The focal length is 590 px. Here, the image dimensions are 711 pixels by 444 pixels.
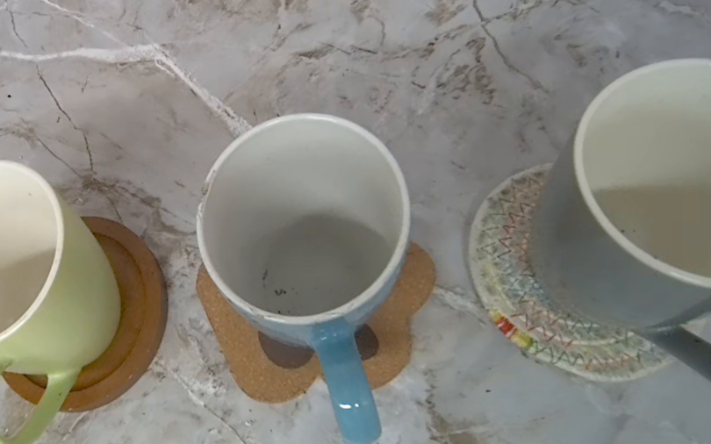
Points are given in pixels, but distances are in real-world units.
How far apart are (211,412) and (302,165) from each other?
0.444 ft

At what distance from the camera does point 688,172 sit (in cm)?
29.5

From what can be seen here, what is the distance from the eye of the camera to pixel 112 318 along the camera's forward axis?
29.3cm

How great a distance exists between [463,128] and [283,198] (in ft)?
0.430

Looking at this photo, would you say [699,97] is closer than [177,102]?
Yes

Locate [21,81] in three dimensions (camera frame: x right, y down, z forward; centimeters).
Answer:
(-24.0, -9.7, 38.4)

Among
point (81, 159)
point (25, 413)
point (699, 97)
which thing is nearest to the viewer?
point (699, 97)

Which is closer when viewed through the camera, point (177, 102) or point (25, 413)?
point (25, 413)

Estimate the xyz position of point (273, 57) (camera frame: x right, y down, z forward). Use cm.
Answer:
(-5.7, -10.1, 39.0)

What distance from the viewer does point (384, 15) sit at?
1.316 ft

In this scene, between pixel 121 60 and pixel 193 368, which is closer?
pixel 193 368

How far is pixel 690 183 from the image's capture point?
29.7 centimetres

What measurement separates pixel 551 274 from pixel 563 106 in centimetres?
12.2

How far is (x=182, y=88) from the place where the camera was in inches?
15.02

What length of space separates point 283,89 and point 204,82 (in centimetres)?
5.4

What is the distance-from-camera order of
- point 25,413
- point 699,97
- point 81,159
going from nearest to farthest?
point 699,97, point 25,413, point 81,159

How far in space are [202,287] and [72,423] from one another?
103 mm

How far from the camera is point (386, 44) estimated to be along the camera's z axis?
15.46 inches

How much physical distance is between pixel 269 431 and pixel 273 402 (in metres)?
0.014

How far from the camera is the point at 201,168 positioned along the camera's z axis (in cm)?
36.0

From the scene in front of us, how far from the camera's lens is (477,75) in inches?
15.10

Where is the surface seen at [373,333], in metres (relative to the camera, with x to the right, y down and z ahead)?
(0.005, 0.054, 0.318)

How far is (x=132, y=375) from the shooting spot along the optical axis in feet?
0.988
